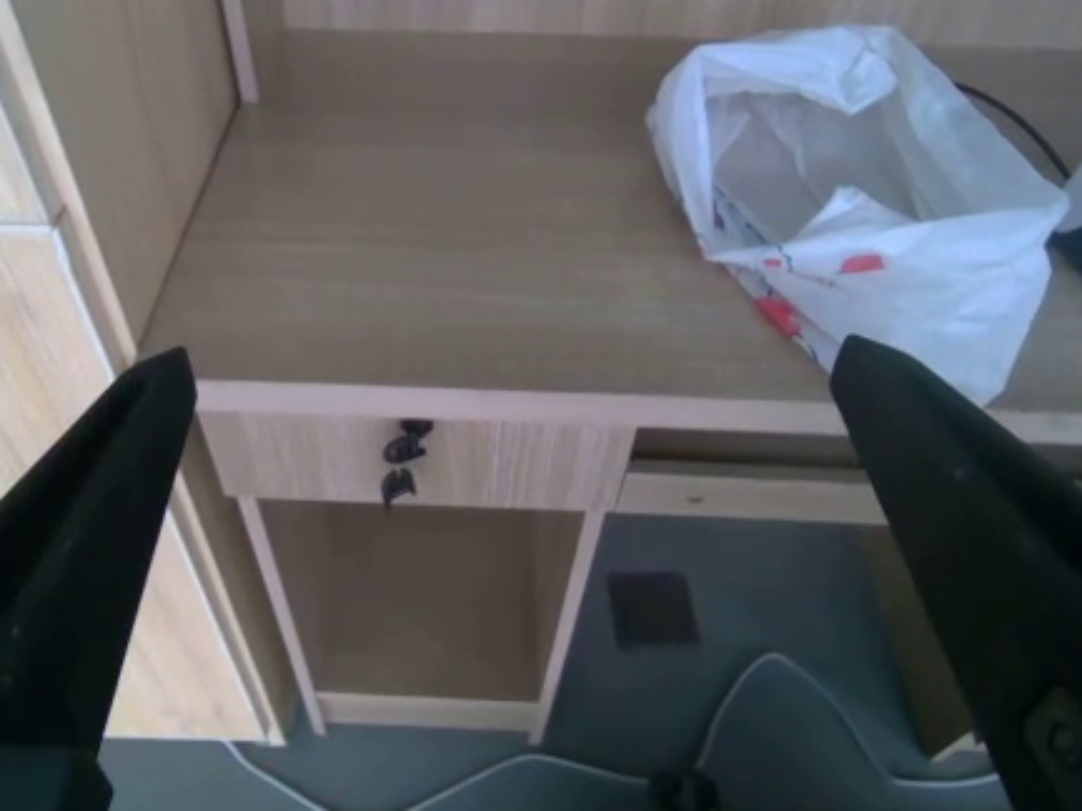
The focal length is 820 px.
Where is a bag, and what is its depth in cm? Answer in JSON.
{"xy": [870, 206], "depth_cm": 47.3}
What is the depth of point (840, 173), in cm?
65.1
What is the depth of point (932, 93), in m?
0.627
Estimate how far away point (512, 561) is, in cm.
107.7
